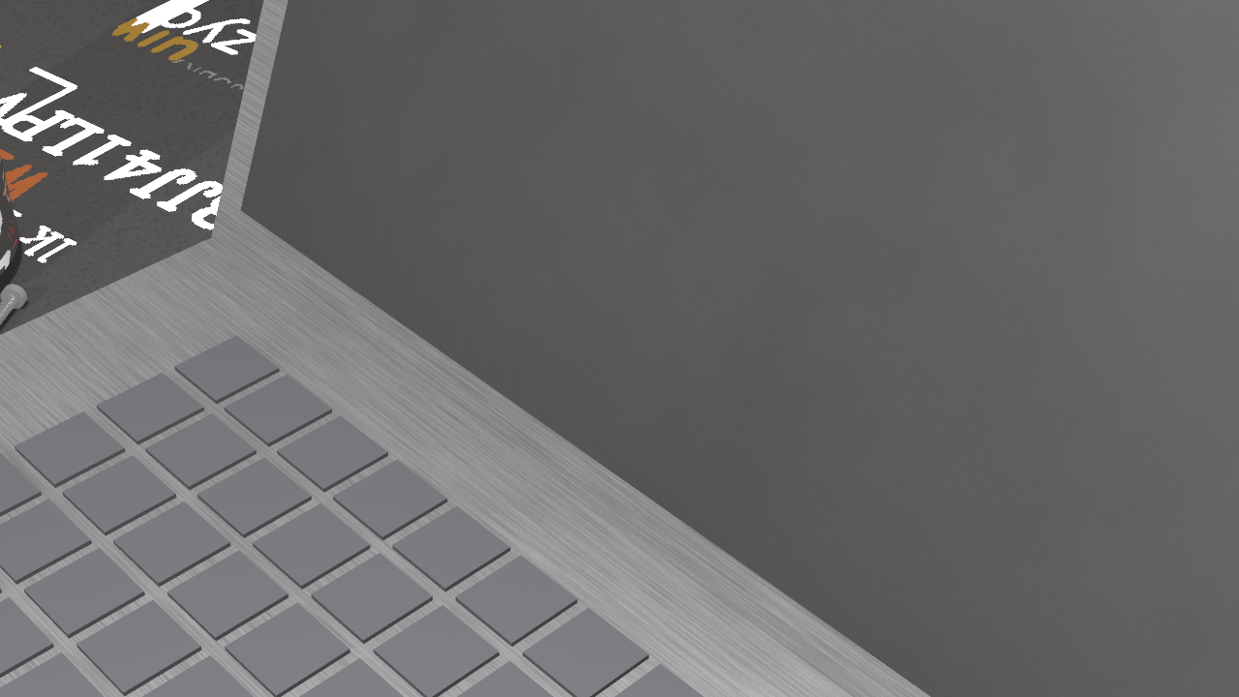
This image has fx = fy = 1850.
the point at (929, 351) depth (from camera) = 31 centimeters
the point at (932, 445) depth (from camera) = 31 centimeters
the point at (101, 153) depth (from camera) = 49 centimeters
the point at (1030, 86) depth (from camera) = 29 centimeters
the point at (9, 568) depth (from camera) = 35 centimeters
